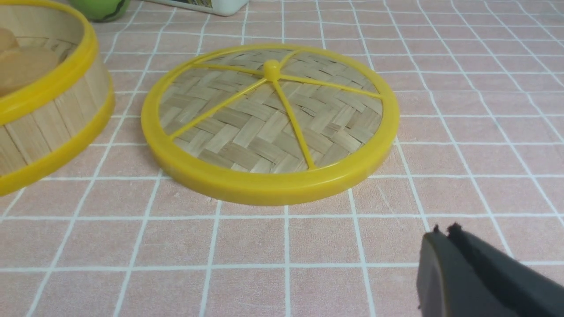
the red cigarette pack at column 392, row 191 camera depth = Not in this picture
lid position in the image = column 269, row 123
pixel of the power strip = Not in frame
